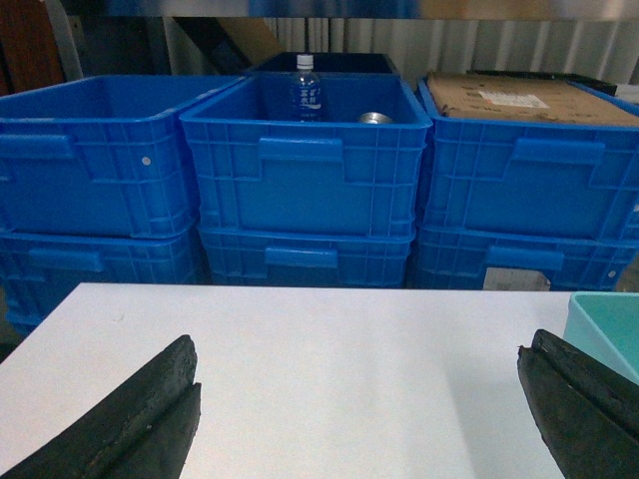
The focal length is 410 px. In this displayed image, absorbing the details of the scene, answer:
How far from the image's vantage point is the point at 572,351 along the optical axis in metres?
0.091

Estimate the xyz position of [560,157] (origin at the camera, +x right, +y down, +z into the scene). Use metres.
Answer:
(0.293, -0.119, 0.513)

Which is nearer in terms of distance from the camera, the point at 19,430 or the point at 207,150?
the point at 19,430

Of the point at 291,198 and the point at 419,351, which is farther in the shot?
the point at 291,198

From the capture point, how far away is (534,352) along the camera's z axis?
97mm

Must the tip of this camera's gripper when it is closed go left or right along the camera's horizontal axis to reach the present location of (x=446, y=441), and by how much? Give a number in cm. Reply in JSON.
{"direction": "right", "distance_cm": 9.5}

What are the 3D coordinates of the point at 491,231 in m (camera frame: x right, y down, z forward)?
(0.238, -0.029, 0.597)

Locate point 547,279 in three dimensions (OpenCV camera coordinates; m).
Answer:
(0.334, 0.045, 0.621)

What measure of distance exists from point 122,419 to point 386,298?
482 millimetres

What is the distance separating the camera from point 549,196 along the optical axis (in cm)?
55.8

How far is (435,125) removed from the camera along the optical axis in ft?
1.747

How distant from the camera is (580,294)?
1.234 ft

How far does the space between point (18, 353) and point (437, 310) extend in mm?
495

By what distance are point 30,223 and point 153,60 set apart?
2.434 ft

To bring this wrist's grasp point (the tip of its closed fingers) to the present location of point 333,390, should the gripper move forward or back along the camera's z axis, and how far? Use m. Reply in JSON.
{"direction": "forward", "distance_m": 0.311}

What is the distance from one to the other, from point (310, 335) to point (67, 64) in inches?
30.53

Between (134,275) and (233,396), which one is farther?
(134,275)

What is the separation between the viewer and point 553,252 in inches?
23.21

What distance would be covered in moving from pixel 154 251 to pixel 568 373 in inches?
22.06

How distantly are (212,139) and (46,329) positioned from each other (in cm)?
30.8

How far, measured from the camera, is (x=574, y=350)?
92 mm

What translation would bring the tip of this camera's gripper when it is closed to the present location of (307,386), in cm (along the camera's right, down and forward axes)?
(-3.2, 11.7, 31.5)

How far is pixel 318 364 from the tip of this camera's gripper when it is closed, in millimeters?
357

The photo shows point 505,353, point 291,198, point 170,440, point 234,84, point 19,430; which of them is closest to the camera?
point 170,440

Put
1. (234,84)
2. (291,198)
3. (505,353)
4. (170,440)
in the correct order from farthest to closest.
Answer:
(234,84)
(291,198)
(505,353)
(170,440)

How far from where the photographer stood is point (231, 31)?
125.3cm

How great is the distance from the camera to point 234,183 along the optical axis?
1.803 ft
